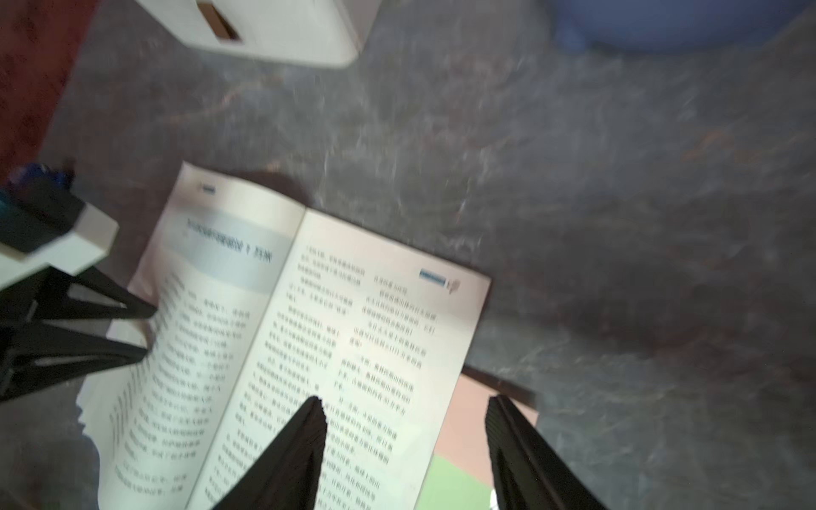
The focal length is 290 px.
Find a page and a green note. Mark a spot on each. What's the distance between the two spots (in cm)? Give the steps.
Page: at (366, 328), depth ≈ 23.3 cm
Green note: at (451, 489), depth ≈ 20.0 cm
Gap across the image ≈ 11.6 cm
Depth gap = 23.3 - 20.0 = 3.3 cm
Straight-line distance = sqrt(gap across the image^2 + depth gap^2) = sqrt(11.6^2 + 3.3^2) = 12.1 cm
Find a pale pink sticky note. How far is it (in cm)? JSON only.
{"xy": [460, 447], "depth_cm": 20.3}
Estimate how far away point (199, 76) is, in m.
0.347
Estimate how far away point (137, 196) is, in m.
0.334
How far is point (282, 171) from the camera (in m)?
0.289
